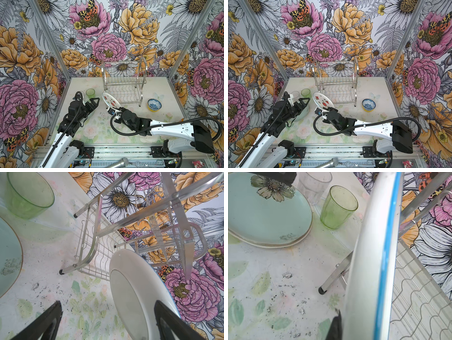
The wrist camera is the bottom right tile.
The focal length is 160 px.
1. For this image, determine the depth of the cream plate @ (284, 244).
Estimated at 32.5 centimeters.
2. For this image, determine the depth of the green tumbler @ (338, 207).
Estimated at 38.8 centimeters.
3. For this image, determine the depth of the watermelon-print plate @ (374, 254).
Estimated at 6.7 centimeters.
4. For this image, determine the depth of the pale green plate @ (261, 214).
Estimated at 36.5 centimeters.
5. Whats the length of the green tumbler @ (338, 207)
About 11.1 centimeters, I think.
